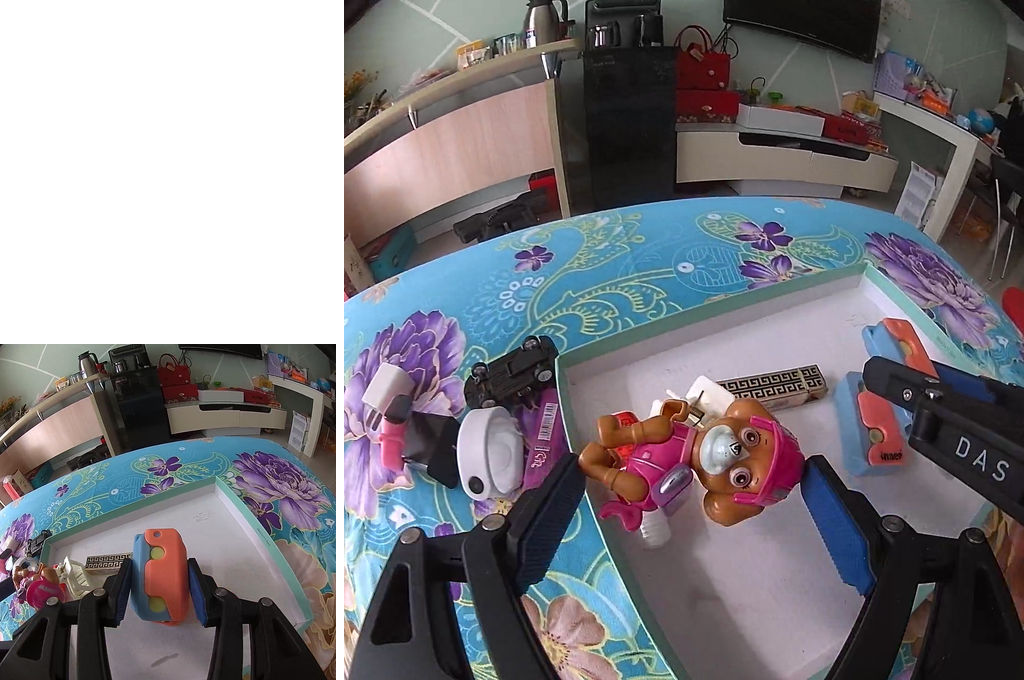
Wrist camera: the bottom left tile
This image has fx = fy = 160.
Let me know the depth of the pup near (39,587). Round it. Approximately 9 centimetres.
Let me know the depth of the orange-and-blue block toy near (164,551). Round it. Approximately 11 centimetres.
Let me know the depth of the spot at (186,438). Round it. Approximately 134 centimetres.
Let me know the depth of the spot at (150,568). Round it. Approximately 10 centimetres.
